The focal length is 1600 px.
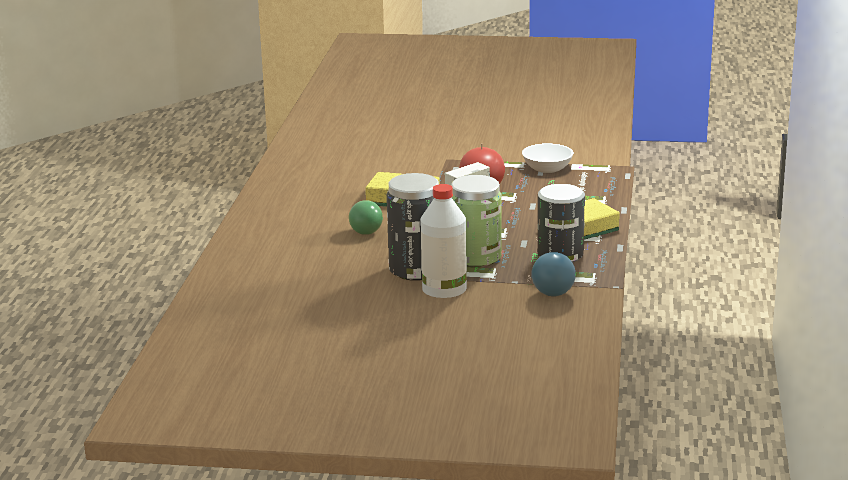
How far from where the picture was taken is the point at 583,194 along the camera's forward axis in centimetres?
251.4

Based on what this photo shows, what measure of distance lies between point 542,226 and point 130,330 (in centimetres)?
176.2

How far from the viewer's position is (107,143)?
5222 millimetres

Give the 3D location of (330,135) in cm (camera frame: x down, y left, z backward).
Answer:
(-20.2, 18.0, -309.0)

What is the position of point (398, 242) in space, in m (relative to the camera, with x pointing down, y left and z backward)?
(0.004, 0.039, -2.467)

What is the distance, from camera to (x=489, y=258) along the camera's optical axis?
8.279 feet

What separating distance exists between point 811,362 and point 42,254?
90.09 inches

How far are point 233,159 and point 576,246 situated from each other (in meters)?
2.689

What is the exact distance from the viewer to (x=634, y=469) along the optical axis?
337.4cm

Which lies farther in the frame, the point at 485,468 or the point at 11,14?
the point at 11,14

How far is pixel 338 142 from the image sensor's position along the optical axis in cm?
305.4

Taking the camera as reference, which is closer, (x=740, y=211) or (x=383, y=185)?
(x=383, y=185)

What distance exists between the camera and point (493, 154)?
2.788 meters

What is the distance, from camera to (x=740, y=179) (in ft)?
15.839

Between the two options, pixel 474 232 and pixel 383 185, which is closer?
pixel 474 232

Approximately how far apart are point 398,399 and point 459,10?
4297 mm

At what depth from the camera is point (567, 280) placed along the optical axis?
2.400 metres
